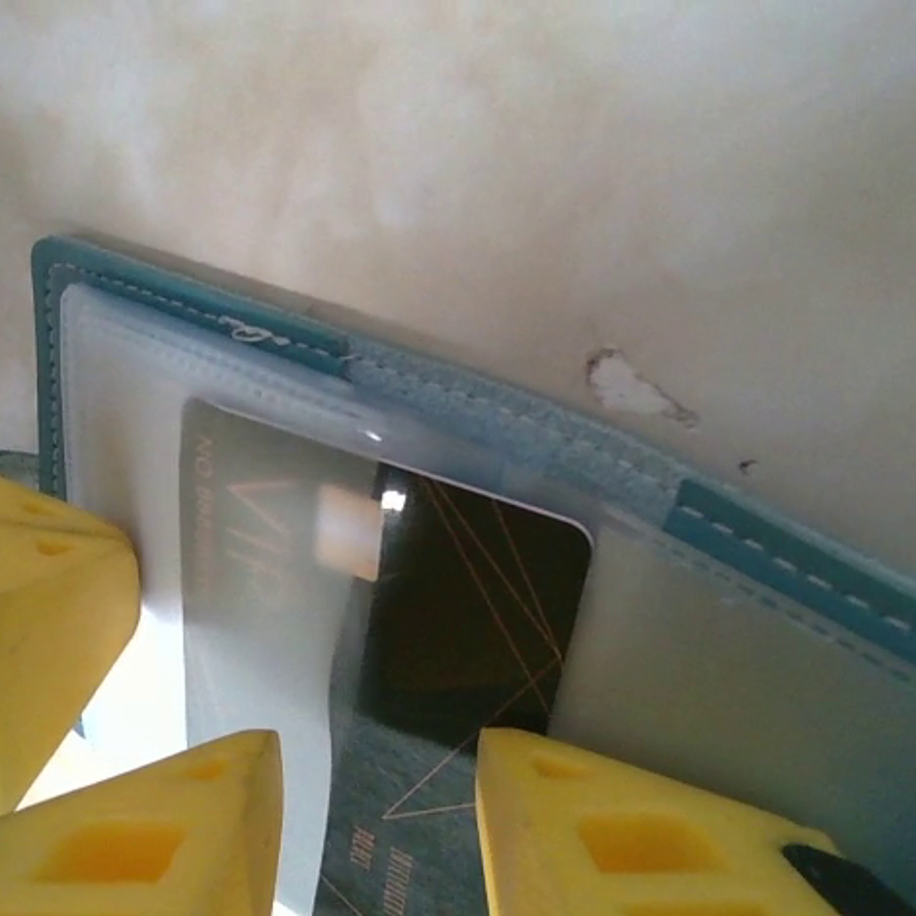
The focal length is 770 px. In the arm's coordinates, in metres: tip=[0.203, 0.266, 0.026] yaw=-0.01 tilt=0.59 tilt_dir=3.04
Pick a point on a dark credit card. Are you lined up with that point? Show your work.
Dark credit card: at (474, 605)
Going straight down, the gripper lands at: (408, 735)
Gap right in the image ~ 0.007 m
Gap up in the image ~ 0.022 m
Image right, in the arm's axes = (cos(yaw), sin(yaw)) = (cos(-0.01), sin(-0.01)) = (1.000, -0.010)
Image up, in the arm's axes = (-sin(yaw), cos(yaw)) = (0.010, 1.000)
Move = gap right * image right + gap up * image up = 0.007 * (1.000, -0.010) + 0.022 * (0.010, 1.000) = (0.007, 0.022) m
Target = tip + move = (0.203, 0.266) + (0.007, 0.022) = (0.210, 0.288) m
Length of the move = sqrt(0.007**2 + 0.022**2) = 0.023 m
Lined up (within 0.02 m)? 0.023 >= 0.02, so no
